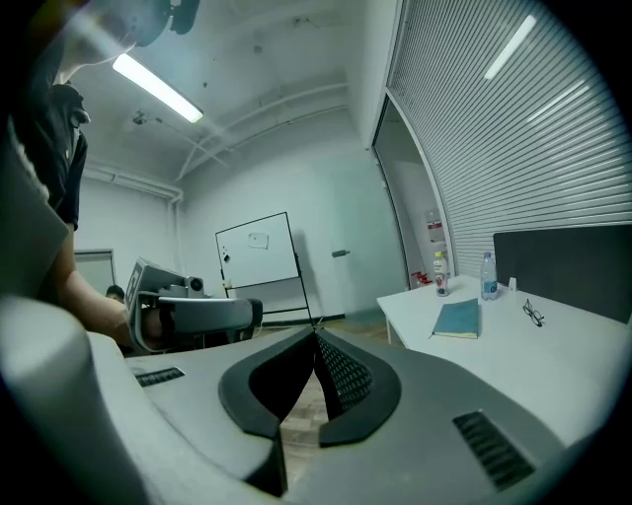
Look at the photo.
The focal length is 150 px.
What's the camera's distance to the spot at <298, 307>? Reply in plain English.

About 2.14 m from the camera.

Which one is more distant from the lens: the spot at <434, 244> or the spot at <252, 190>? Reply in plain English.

Farther: the spot at <252, 190>

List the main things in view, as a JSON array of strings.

["gripper", "person", "whiteboard", "table", "bottles", "notebook", "glasses", "chair", "ceiling light", "door"]

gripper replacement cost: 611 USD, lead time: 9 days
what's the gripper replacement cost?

611 USD

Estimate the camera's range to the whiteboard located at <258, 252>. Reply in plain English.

It's about 1.97 m away.

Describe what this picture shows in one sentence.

A fisheye view over a gripper in an office room, with a person at the left, a whiteboard at the back and a white table holding a few items at the right.

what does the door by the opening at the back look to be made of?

Glass, possibly frosted

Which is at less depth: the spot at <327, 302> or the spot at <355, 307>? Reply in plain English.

That would be the spot at <355, 307>.

